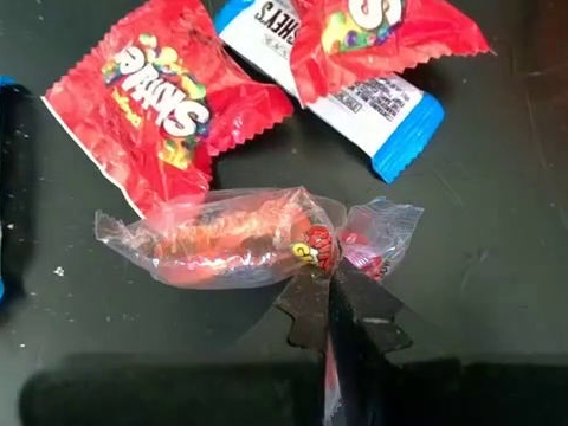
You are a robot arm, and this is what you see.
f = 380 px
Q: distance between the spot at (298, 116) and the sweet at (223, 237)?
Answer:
55 millimeters
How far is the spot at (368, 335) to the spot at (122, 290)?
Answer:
103 millimeters
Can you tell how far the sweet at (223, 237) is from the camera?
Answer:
117 millimeters
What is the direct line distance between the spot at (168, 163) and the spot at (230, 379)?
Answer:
106 millimeters
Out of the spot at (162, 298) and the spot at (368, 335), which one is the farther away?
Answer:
the spot at (162, 298)
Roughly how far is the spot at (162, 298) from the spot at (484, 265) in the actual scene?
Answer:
113 millimeters
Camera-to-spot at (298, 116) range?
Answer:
142 millimeters
